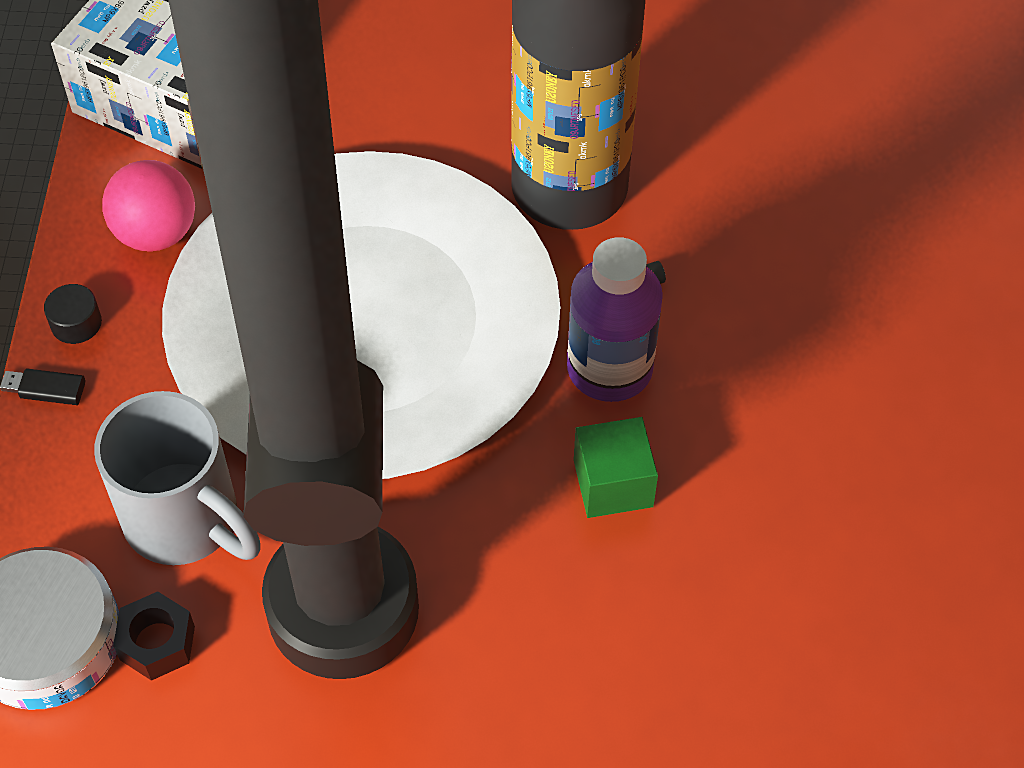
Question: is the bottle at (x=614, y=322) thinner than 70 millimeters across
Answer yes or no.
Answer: Yes

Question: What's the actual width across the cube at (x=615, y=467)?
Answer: 44 millimeters

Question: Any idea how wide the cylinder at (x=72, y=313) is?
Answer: 30 millimeters

